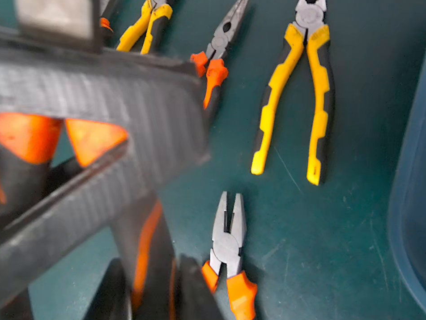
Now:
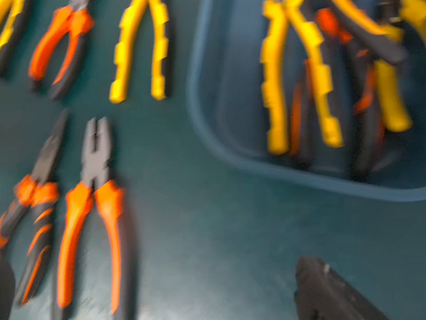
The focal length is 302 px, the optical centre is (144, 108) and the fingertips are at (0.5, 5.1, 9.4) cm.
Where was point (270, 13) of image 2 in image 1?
out of view
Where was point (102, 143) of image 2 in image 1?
[236, 224]
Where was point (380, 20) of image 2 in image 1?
out of view
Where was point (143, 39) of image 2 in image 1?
[289, 102]
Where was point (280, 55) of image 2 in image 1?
out of view
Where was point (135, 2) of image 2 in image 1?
[288, 58]
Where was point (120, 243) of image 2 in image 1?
out of view
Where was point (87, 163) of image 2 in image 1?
[217, 243]
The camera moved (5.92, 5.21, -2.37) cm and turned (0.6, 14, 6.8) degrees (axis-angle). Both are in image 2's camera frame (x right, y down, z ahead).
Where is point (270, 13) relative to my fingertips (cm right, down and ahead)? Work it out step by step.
Same point in image 1: out of view, so can't triangulate
Depth by eye ≈ 25.2 cm
Right of the camera ≈ 10.5 cm
Down from the camera ≈ -7.4 cm
Offset = (right, down, depth) − fingertips = (10.5, -7.4, 25.2) − (0.5, 5.1, 9.4) = (10.0, -12.5, 15.8) cm
Between the fingers? no
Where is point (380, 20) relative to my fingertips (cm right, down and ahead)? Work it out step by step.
Same point in image 1: out of view, so can't triangulate
Depth by eye ≈ 23.2 cm
Right of the camera ≈ 18.1 cm
Down from the camera ≈ -6.3 cm
Offset = (right, down, depth) − fingertips = (18.1, -6.3, 23.2) − (0.5, 5.1, 9.4) = (17.6, -11.4, 13.8) cm
Between the fingers? no
